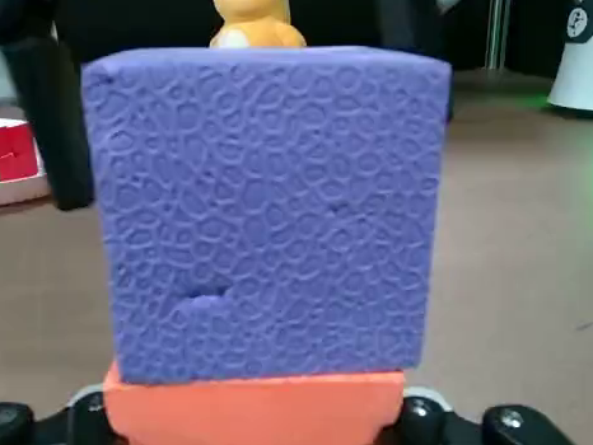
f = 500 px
Does the width of the purple foam block at column 267, row 176 fall short of 10 cm? Answer yes or no.
=> yes
Starting at the purple foam block at column 267, row 176 in the picture, would you move down or up to reach the orange foam block at column 289, row 435?
=> down
